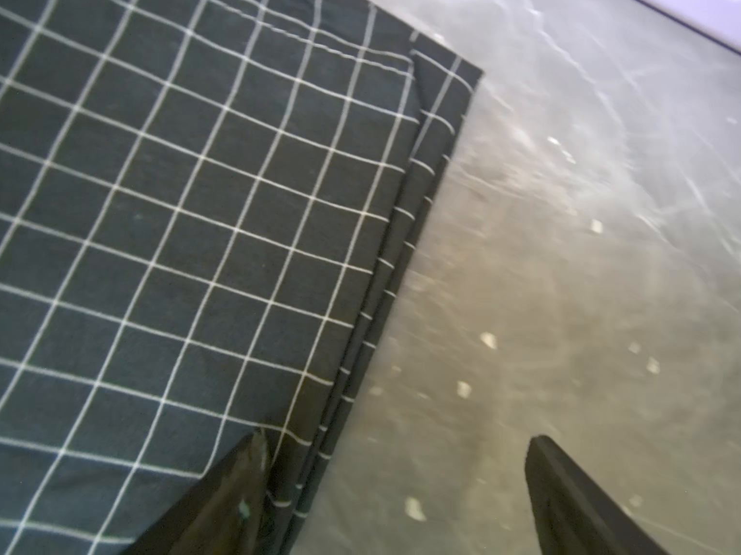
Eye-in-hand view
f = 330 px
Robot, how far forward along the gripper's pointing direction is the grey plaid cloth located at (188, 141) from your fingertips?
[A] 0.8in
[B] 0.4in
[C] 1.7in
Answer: C
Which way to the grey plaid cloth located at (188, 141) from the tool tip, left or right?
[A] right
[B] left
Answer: B
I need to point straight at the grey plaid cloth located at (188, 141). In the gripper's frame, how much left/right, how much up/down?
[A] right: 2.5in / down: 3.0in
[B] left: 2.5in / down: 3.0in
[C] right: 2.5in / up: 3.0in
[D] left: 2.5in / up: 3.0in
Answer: D
